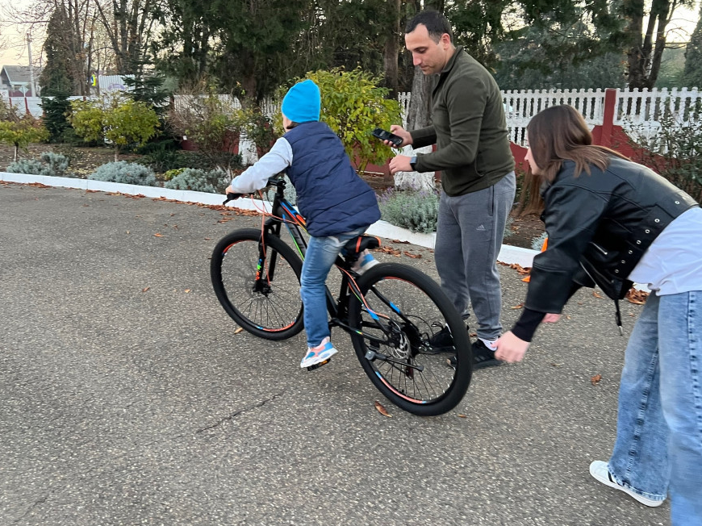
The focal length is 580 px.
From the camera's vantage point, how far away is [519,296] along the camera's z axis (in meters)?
4.95

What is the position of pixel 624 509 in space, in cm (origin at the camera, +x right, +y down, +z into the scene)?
(114, 103, 245)

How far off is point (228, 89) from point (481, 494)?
13.0 metres

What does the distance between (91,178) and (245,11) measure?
4.58 m

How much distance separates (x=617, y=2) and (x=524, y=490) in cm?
1456

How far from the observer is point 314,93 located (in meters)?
3.15

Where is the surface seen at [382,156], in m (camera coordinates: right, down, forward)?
(0.46, -1.55, 8.36)

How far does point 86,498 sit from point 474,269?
89.7 inches

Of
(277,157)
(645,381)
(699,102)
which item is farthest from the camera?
(699,102)

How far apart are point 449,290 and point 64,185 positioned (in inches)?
383

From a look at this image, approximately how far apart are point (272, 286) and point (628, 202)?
249 centimetres

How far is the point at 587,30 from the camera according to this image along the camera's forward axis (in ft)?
50.4

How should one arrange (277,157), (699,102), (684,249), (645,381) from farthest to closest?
(699,102) → (277,157) → (645,381) → (684,249)

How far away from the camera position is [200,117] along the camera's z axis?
35.3 ft

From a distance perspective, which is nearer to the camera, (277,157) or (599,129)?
(277,157)

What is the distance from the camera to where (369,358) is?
3245 mm

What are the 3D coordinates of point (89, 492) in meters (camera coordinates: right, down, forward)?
(-1.13, 0.99, 2.52)

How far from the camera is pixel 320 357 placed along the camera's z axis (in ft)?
10.9

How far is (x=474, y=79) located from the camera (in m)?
3.12

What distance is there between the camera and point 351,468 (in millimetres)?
2705

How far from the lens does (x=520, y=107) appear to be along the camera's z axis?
11594mm

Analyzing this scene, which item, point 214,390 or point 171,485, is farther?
point 214,390

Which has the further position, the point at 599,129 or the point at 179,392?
the point at 599,129
